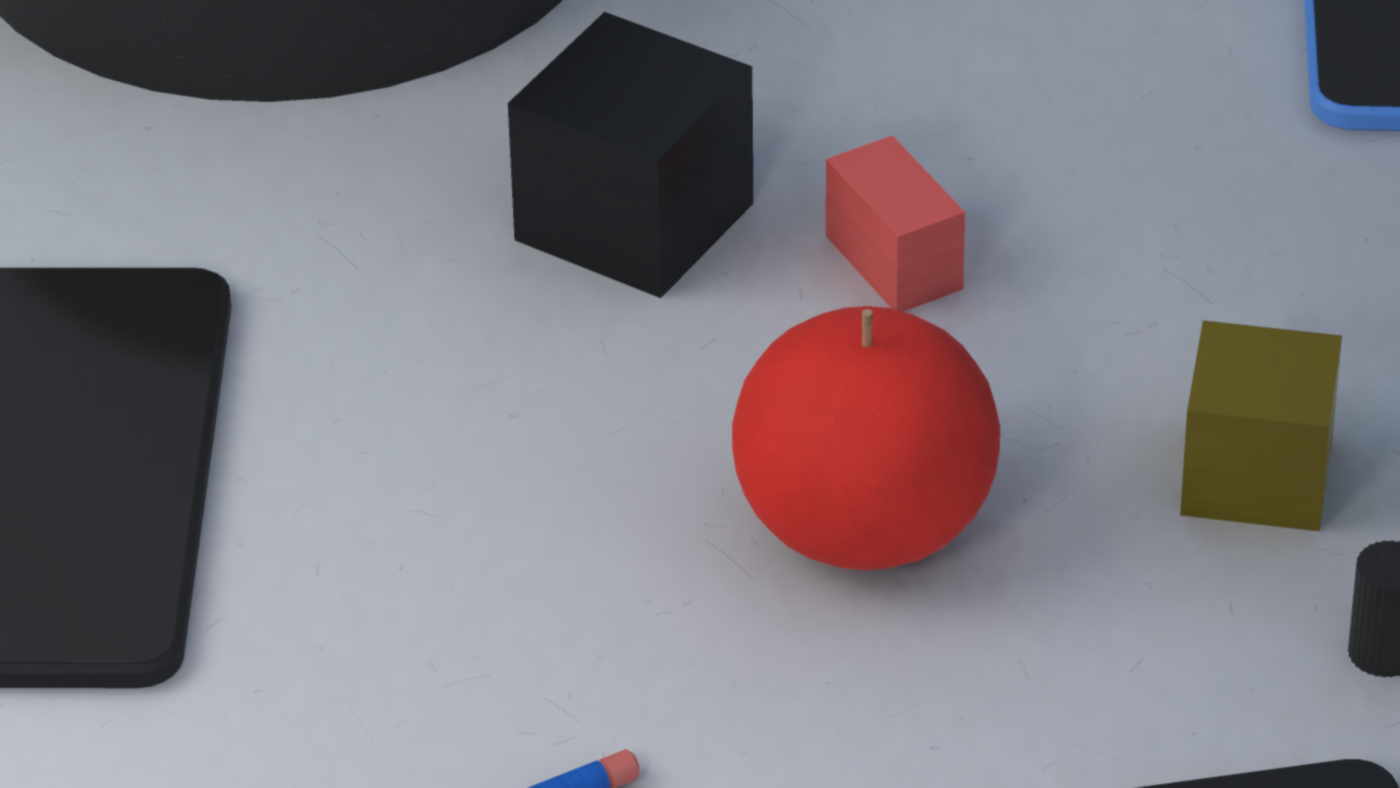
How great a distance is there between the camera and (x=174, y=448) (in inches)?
50.67

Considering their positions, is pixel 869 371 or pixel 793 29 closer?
pixel 869 371

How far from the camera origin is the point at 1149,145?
4.556ft

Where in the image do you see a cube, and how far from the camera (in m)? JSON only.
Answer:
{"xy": [632, 153], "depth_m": 1.315}

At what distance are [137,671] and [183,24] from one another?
9.36 inches

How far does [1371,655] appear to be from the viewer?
122.6 cm

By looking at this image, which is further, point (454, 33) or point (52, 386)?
point (454, 33)

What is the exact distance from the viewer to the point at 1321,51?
140.6 centimetres

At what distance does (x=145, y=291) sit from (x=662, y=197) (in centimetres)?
14.0

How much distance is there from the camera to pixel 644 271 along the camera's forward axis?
133.9 centimetres

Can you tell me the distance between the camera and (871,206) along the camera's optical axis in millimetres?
1328

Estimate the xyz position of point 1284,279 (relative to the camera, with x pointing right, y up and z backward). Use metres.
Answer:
(0.156, 0.031, -1.344)

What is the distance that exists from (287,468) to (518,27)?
0.629 ft

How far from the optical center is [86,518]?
1.27 m

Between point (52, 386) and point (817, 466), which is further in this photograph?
point (52, 386)

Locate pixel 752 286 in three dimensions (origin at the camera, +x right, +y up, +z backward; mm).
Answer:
(14, 29, -1345)

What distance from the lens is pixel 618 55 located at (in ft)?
4.41

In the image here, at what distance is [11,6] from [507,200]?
164mm
